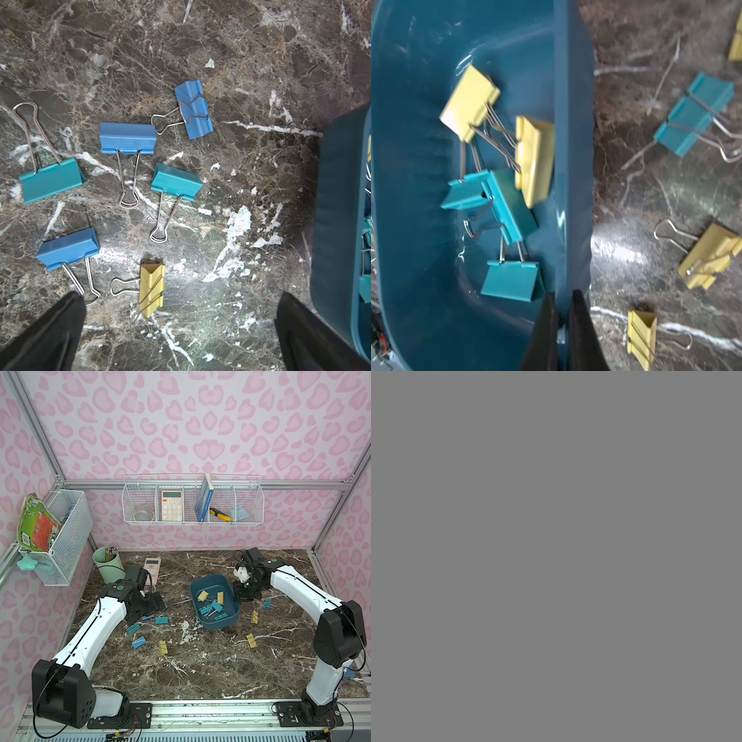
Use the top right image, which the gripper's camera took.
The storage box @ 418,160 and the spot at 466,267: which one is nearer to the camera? The storage box @ 418,160.
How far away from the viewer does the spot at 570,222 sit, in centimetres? About 8.2 cm.
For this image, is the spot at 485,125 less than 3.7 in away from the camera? No
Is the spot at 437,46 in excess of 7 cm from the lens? Yes
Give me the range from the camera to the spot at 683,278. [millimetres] Close to 178 mm.
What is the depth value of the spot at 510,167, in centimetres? The spot at 510,167 sits about 16.9 cm away.
